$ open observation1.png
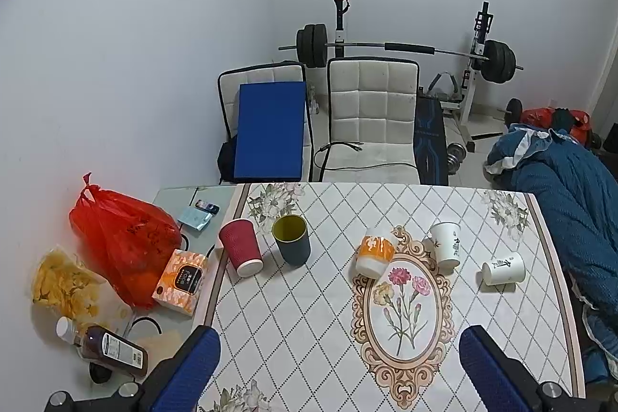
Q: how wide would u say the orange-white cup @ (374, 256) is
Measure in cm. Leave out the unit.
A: 7.1
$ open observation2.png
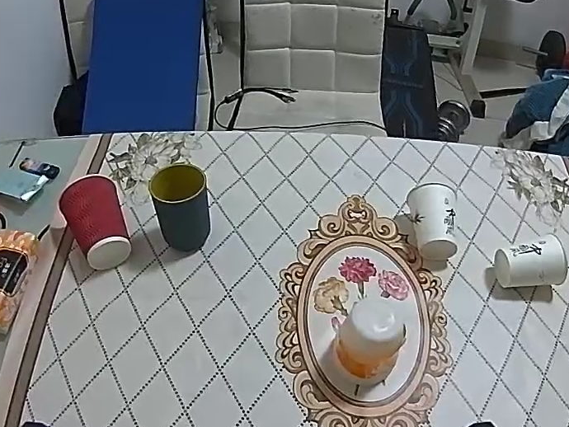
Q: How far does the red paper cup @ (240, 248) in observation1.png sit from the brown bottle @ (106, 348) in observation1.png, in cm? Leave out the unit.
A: 36.2
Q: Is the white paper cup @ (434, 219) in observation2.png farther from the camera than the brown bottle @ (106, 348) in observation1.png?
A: yes
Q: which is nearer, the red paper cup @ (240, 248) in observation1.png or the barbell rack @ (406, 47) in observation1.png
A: red paper cup
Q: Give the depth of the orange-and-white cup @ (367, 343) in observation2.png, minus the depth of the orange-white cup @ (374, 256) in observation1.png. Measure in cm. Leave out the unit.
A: -7.9
